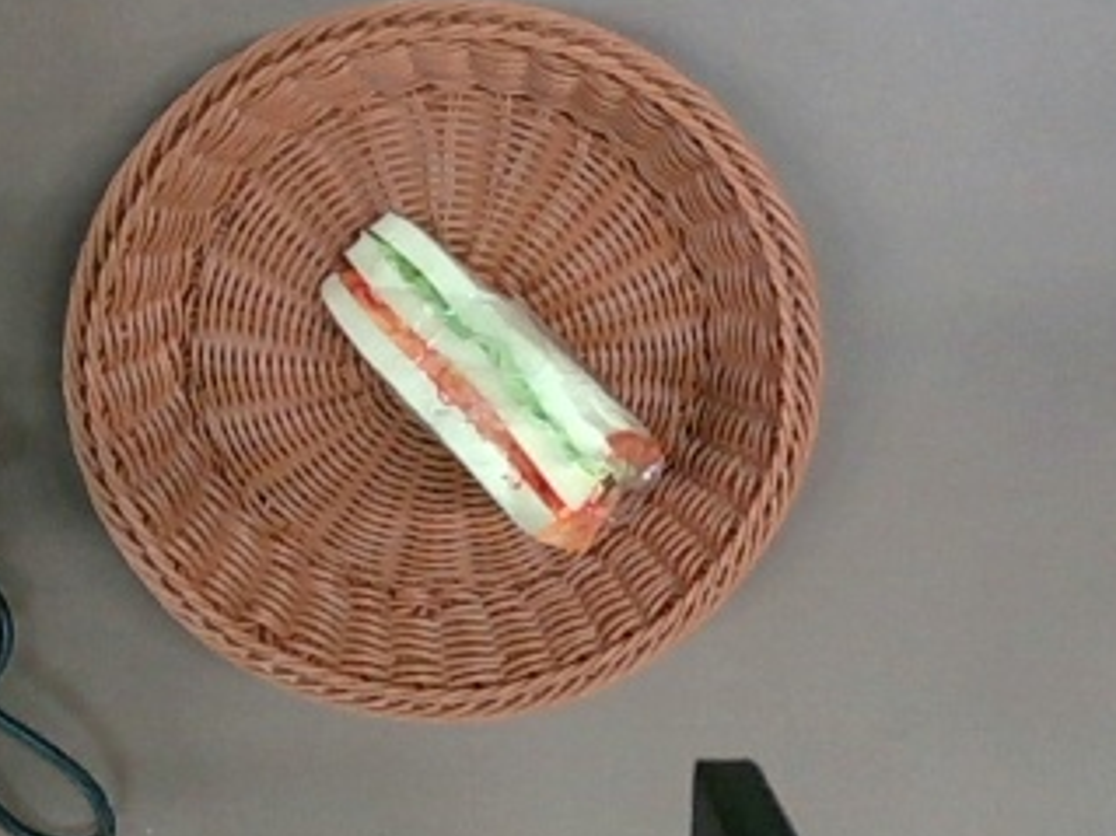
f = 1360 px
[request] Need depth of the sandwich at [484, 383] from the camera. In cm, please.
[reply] 48.5 cm
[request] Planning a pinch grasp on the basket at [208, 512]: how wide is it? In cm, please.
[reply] 29.2 cm
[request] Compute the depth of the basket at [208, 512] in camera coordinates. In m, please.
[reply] 0.563 m
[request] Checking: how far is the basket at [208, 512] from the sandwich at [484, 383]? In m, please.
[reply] 0.151 m
